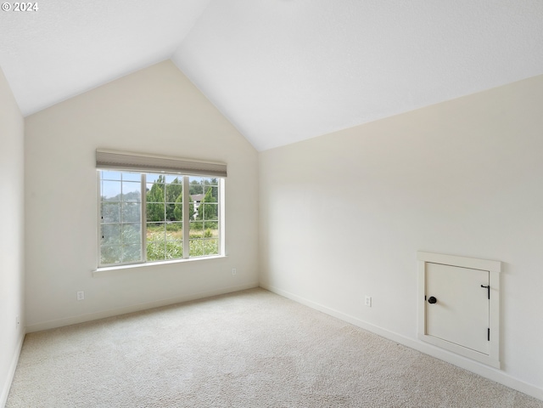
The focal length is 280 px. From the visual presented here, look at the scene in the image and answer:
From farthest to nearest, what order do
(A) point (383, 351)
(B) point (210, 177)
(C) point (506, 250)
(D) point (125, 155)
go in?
(B) point (210, 177) → (D) point (125, 155) → (A) point (383, 351) → (C) point (506, 250)

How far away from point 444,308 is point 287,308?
1.89m

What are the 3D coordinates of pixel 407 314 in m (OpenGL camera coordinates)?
(1.35, -1.09, -2.81)

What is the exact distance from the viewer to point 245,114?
4.12 meters

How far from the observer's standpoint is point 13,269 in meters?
2.43

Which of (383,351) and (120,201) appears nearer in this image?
(383,351)

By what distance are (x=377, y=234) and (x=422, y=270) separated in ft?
1.89

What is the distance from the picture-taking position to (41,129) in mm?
3092

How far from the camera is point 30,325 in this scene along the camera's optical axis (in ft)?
9.95

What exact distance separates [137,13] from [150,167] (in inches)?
74.2

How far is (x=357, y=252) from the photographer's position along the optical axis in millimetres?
3273

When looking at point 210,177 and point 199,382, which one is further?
point 210,177

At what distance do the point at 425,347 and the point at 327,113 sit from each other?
103 inches

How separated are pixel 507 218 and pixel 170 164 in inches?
146

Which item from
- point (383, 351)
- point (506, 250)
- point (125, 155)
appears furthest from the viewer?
point (125, 155)

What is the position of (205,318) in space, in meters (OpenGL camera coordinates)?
(-0.80, -1.39, -3.46)

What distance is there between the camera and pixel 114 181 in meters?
3.62

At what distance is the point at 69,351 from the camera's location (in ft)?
8.71

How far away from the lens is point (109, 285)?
3.50 meters

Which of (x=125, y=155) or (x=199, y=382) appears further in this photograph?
(x=125, y=155)

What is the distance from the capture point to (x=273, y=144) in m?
4.44

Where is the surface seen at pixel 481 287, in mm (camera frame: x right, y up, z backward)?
(1722, -685, -2322)

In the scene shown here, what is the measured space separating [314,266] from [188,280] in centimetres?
182
